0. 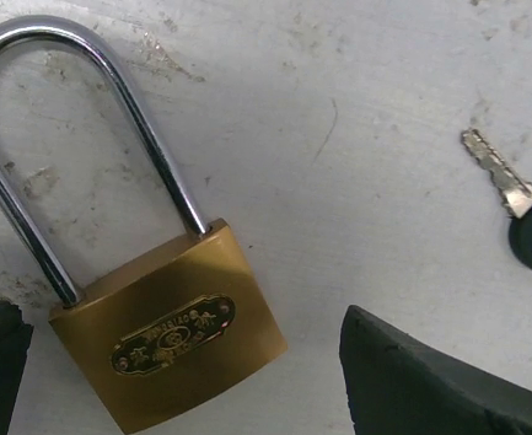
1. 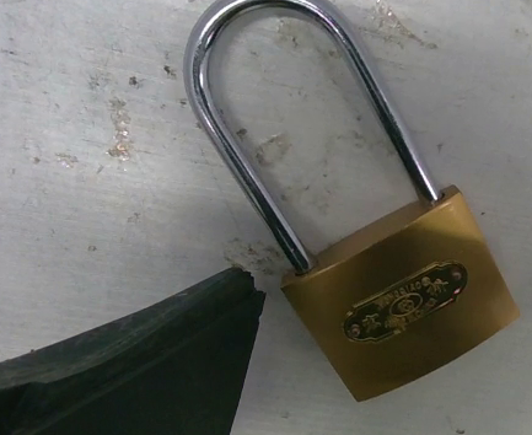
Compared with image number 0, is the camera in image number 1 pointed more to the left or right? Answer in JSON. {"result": "left"}
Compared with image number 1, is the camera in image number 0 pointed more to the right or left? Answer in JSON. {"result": "right"}
